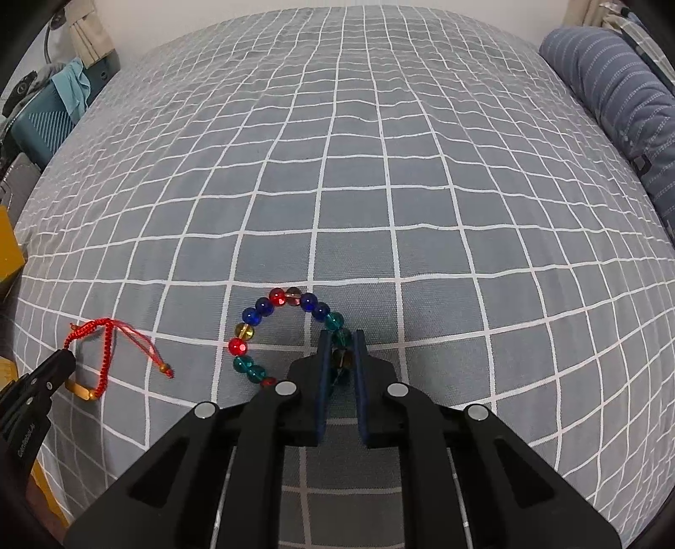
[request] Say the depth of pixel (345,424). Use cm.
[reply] 10.9 centimeters
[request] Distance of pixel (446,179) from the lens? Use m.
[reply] 0.187 meters
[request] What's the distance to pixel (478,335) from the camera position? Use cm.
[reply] 12.8 centimeters
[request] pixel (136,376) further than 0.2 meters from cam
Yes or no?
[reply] no
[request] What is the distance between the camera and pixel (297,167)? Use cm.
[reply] 19.5 centimeters
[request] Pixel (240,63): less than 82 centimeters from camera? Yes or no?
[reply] yes
